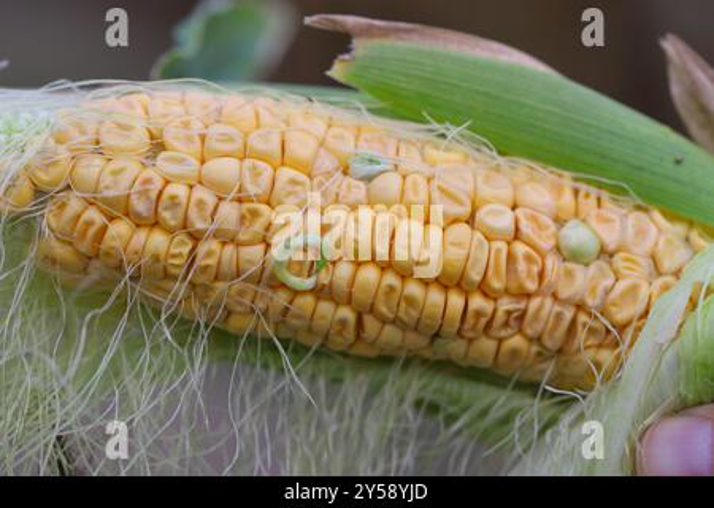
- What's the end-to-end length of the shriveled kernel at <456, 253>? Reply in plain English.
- From one end to the other, the shriveled kernel at <456, 253> is roughly 10 millimeters.
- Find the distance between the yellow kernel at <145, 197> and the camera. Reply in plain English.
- The camera sees the yellow kernel at <145, 197> at a depth of 219 millimeters.
